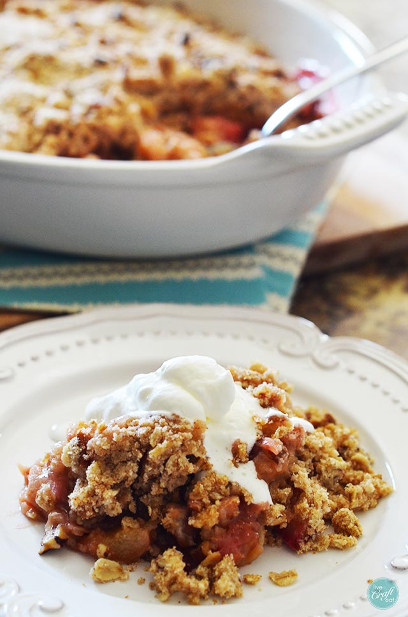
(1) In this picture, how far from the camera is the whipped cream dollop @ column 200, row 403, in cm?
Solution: approximately 41.5 cm
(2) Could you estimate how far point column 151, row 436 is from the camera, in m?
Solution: approximately 0.403 m
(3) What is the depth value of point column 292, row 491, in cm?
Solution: approximately 42.2 cm
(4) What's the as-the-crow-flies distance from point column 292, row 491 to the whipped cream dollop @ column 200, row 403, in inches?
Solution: approximately 1.8 in
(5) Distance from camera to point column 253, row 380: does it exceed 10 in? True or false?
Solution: true
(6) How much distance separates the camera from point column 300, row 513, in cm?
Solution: approximately 41.2 cm
